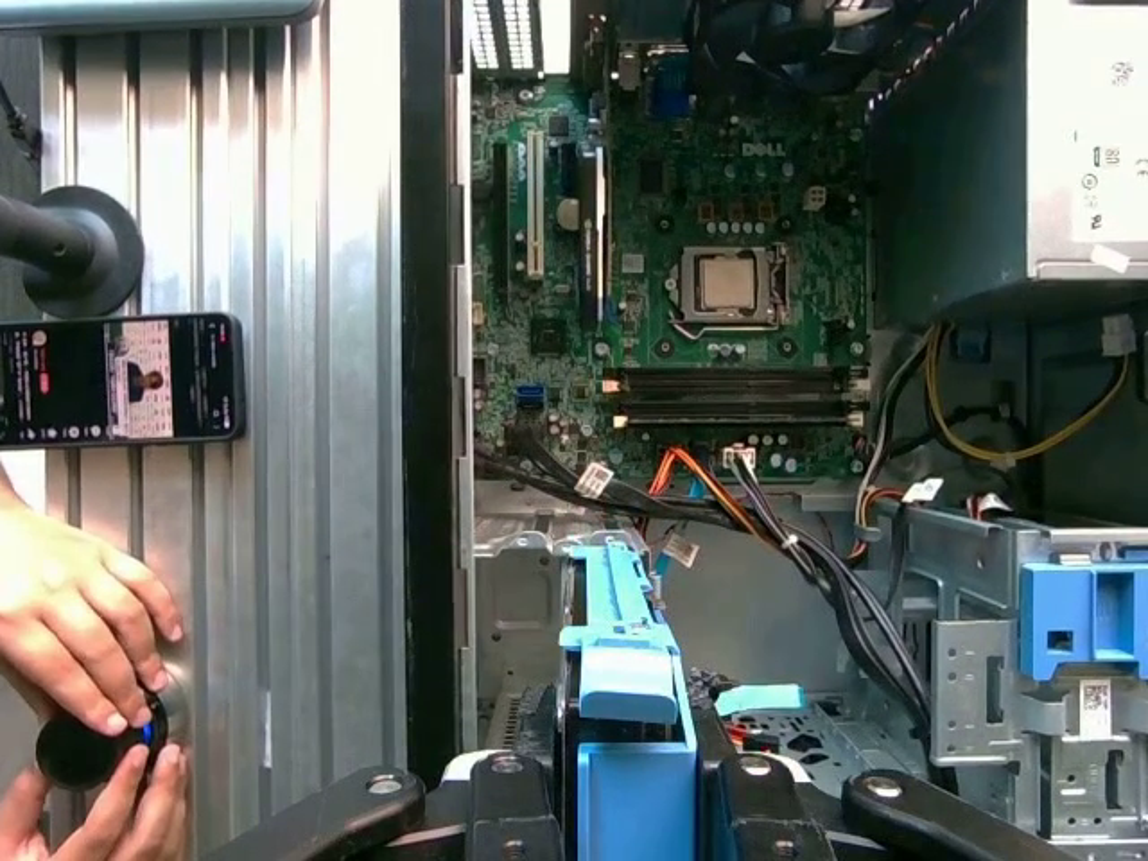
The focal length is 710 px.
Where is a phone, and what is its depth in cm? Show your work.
Pixel: (126, 381)
Edges: (119, 318), (123, 444)
Size in pixels = sqrt((123 - 119)^2 + (444 - 318)^2) = 126 px
Real size ≈ 7.7 cm
Distance from the camera = focal length * real size / size in pixels = 710 * 7.7 / 126 = 43.4 cm
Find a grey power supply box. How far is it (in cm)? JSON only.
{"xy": [1010, 151], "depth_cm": 30.2}
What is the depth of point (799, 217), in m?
0.430
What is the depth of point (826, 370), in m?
0.427
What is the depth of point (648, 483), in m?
0.429
